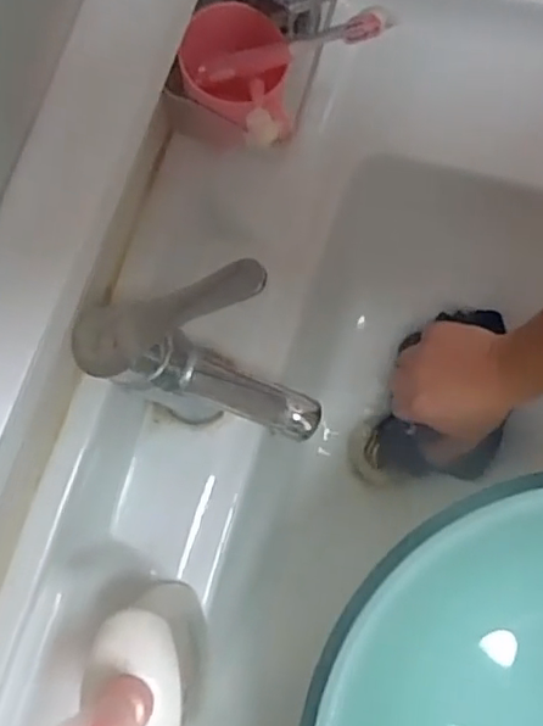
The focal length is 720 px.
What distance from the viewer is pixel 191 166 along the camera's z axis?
56.7 centimetres

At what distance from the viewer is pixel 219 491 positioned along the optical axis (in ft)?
1.955

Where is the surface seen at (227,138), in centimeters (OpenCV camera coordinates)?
(-3.3, -18.0, 55.9)

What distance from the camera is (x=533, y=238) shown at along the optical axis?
0.631 meters

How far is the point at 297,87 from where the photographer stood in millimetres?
481

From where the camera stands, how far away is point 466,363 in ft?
1.911

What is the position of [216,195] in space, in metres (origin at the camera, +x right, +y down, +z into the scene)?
(-0.044, -0.141, 0.590)

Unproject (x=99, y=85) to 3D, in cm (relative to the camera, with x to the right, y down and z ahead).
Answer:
(-6.3, -10.5, 26.7)

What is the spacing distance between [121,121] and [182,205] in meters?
0.307

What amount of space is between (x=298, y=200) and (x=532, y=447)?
0.960ft

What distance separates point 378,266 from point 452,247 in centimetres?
7.2

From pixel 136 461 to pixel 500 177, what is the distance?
1.278 ft

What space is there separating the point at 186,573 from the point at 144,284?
0.230 m

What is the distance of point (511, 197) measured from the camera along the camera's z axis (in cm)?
61.1

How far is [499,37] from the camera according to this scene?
59.4 cm

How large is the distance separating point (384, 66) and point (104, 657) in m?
0.504

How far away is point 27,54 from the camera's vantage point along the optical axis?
22.3cm

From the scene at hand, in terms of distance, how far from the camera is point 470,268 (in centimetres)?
66.4
